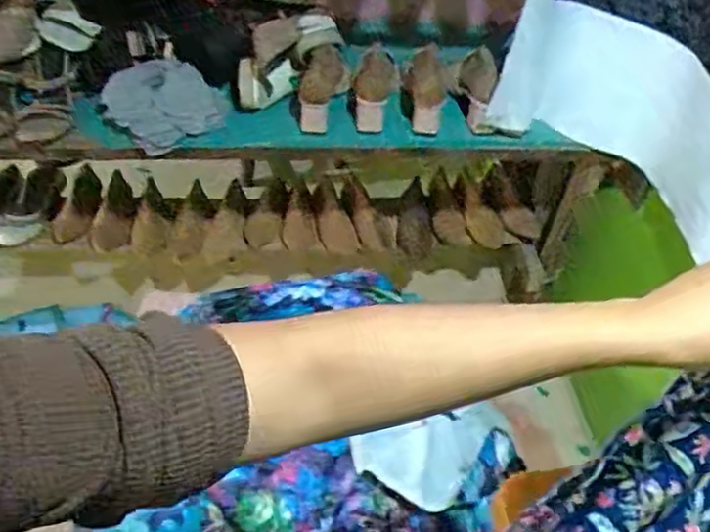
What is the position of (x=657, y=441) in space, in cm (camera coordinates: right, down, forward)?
(21.0, 12.2, 50.3)

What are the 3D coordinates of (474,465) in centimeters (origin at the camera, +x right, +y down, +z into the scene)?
(15.6, 26.0, 94.3)

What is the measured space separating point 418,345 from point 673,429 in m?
0.217

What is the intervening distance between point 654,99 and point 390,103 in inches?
18.28

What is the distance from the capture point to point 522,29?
1248 millimetres

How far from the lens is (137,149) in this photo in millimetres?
1248

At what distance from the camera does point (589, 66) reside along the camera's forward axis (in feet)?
4.170

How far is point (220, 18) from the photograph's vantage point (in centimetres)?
138.3

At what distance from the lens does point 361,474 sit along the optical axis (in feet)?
2.807

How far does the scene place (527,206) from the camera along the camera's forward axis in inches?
64.76

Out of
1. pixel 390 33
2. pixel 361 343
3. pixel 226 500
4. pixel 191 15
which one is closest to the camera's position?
pixel 361 343

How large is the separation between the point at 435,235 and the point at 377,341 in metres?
1.233

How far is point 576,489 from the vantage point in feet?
1.869

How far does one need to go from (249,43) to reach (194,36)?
115 mm

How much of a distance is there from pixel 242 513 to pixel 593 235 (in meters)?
1.146

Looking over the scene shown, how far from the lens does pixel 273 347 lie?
36.4cm

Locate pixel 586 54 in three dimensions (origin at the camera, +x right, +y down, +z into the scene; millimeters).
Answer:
(400, -366, 1254)

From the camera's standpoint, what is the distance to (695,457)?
0.493m

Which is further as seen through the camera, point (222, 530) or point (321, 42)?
point (321, 42)

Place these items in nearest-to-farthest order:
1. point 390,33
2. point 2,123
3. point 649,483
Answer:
point 649,483, point 2,123, point 390,33

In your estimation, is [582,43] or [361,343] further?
[582,43]

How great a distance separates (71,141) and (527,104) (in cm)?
82.5

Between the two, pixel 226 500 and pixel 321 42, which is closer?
pixel 226 500
